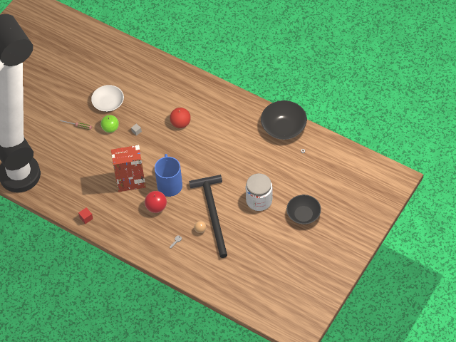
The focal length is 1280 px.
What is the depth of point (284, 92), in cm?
545.0
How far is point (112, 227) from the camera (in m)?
4.27
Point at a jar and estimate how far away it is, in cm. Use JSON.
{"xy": [258, 192], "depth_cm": 420.6}
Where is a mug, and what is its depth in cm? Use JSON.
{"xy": [168, 176], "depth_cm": 437.3}
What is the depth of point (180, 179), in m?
4.30
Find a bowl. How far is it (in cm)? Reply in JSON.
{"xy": [107, 97], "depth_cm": 456.3}
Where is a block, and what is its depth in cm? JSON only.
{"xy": [85, 215], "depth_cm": 426.5}
